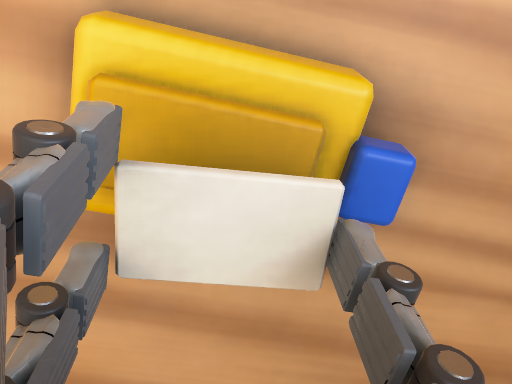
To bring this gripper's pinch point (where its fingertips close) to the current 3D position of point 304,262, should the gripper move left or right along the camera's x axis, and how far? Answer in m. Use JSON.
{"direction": "right", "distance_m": 0.029}

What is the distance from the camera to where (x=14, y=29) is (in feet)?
0.67

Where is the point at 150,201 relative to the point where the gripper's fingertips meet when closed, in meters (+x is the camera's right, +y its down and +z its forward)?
(-0.026, -0.015, 0.003)

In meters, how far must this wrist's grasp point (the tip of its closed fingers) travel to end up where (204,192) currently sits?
0.02

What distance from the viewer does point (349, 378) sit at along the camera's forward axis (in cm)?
31.5

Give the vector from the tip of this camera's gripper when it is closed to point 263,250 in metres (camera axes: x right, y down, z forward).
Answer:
(0.013, 0.003, 0.014)

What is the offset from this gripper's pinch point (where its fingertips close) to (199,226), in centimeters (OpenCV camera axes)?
(-1.0, -0.6, 0.8)

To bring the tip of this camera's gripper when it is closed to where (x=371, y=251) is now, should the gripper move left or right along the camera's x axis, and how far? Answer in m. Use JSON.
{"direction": "right", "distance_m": 0.049}

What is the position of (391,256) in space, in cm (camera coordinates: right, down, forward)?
(8.2, 3.9, 27.1)

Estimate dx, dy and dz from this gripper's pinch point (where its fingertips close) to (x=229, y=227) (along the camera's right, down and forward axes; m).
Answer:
(0.001, -0.006, 0.009)

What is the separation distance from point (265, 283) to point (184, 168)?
0.183ft

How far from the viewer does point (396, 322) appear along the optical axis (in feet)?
0.39

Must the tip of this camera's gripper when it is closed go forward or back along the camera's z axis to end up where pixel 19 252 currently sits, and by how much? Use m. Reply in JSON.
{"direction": "back", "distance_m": 0.054}

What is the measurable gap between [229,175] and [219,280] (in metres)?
0.04

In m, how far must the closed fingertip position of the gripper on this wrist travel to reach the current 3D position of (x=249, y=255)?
0.02

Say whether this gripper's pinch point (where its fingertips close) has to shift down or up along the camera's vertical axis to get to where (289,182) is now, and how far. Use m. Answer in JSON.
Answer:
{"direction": "up", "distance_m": 0.022}

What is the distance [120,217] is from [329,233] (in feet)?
0.25

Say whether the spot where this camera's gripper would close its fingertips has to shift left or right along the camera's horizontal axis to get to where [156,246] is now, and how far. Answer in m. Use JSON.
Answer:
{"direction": "left", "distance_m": 0.026}

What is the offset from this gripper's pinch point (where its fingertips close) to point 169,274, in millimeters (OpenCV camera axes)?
(-22, 12, 17)

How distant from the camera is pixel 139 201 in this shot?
15.5 cm
